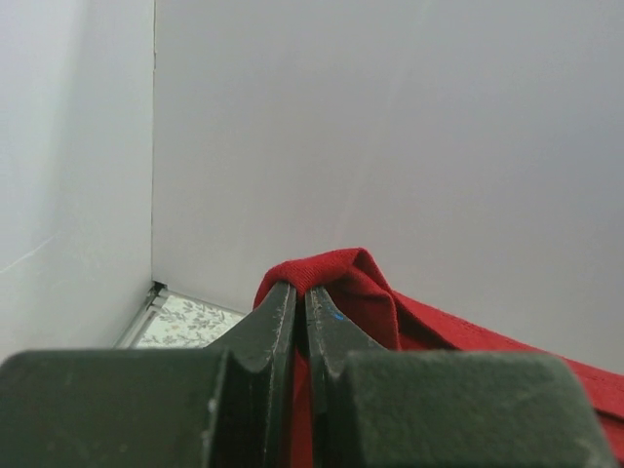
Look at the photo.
Please determine how far apart the spot at [471, 64] and the spot at [281, 288] are.
[1] 109.6 centimetres
[2] 57.4 centimetres
Answer:
[2]
Which is closer to where the photo was taken from, the spot at [533, 245] or the spot at [58, 18]?
[1] the spot at [58, 18]
[2] the spot at [533, 245]
Answer:
[1]
Distance, the spot at [533, 245] to the spot at [58, 18]?
[1] 131.6 centimetres
[2] 79.2 centimetres
Answer:
[2]
